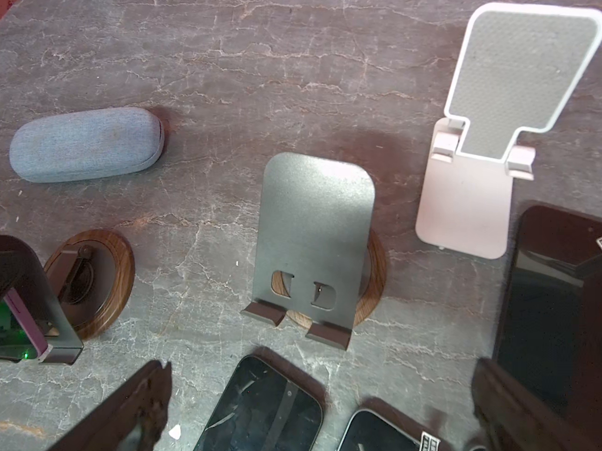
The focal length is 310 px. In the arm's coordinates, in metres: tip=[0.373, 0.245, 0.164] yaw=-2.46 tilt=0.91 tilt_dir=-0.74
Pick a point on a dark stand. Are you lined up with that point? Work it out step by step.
Dark stand: at (61, 354)
Where the gripper would land, going straight down: (349, 364)
Gap right in the picture ≈ -0.210 m
Gap up in the picture ≈ 0.007 m
Picture right, in the arm's axes = (cos(yaw), sin(yaw)) = (cos(-2.46), sin(-2.46)) = (-0.777, -0.630)
Picture up, in the arm's axes = (-sin(yaw), cos(yaw)) = (0.630, -0.777)
Move = gap right * picture right + gap up * picture up = -0.210 * (-0.777, -0.630) + 0.007 * (0.630, -0.777) = (0.168, 0.127) m
New position = tip + move = (0.373, 0.245) + (0.168, 0.127) = (0.541, 0.372) m
Distance to move = sqrt(0.168^2 + 0.127^2) = 0.211 m
Lined up (within 0.02 m)? 0.211 >= 0.02, so no
